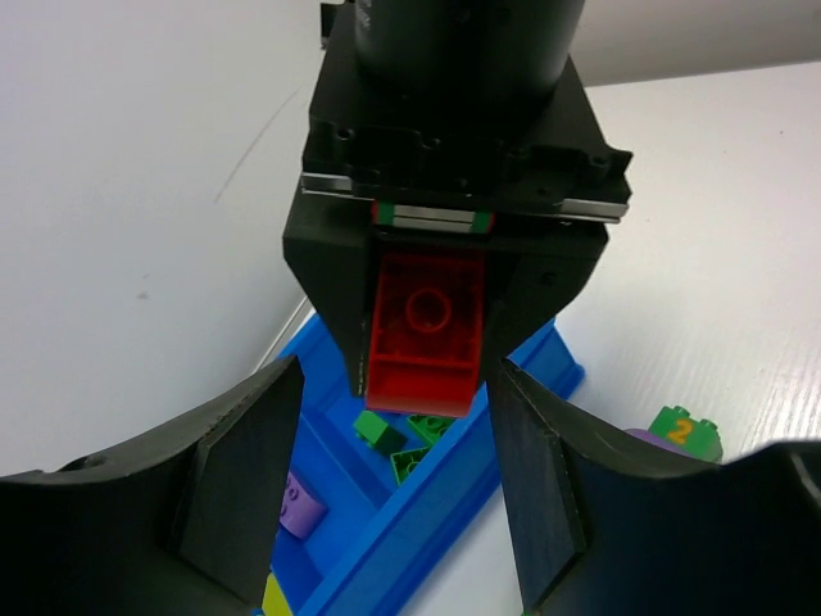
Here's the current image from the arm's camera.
Question: In the picture, would the purple brick located at <300, 513> be moved right or left to get to the green brick located at <697, 436>?
Answer: Right.

Question: one word, left or right: which side of the green brick located at <697, 436> is the red lego located at <426, 334> on in the picture?
Answer: Left.

Question: If the robot picked up the green brick located at <697, 436> and carried it over to the red lego located at <426, 334>, would it move up or down in the image?
Answer: Up.

Question: to bring the purple brick located at <300, 513> to the green brick located at <697, 436>, closer to camera or farther from camera?
Answer: Closer.

Question: The purple brick located at <300, 513> won't move. To reach it, does the red lego located at <426, 334> go up or down in the image?
Answer: Down.

